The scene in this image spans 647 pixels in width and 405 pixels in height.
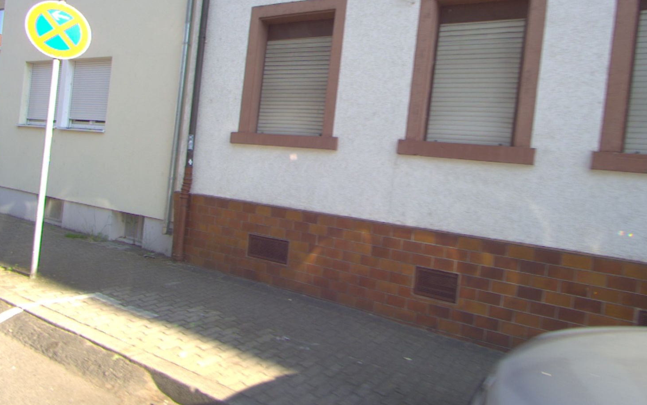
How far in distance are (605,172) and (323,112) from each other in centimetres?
327

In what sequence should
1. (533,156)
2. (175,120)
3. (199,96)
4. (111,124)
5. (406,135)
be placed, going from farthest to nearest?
(111,124) > (175,120) > (199,96) > (406,135) > (533,156)

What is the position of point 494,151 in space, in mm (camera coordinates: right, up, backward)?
(1728, 494, -4327)

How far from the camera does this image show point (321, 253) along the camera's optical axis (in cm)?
534

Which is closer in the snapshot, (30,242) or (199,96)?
(199,96)

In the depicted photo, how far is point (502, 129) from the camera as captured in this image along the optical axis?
4463 mm

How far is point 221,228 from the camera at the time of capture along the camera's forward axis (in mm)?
6212

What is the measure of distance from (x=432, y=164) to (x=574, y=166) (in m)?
1.39

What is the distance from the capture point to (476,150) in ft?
14.4

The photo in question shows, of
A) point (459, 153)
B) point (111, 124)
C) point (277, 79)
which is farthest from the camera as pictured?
point (111, 124)

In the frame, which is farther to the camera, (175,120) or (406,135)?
(175,120)

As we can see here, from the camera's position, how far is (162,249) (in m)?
7.14

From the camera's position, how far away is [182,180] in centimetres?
667

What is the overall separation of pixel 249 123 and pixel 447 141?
2771mm

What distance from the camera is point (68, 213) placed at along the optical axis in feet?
28.0

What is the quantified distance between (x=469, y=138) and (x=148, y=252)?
5.28 meters

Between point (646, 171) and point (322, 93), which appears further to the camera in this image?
point (322, 93)

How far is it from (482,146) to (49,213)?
870cm

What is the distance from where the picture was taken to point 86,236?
805 centimetres

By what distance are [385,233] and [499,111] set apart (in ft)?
5.74

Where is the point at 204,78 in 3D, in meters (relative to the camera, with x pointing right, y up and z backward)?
(-1.74, 1.75, -6.55)

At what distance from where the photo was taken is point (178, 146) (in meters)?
6.90

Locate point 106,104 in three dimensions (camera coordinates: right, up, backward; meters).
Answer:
(-3.80, 1.67, -8.00)
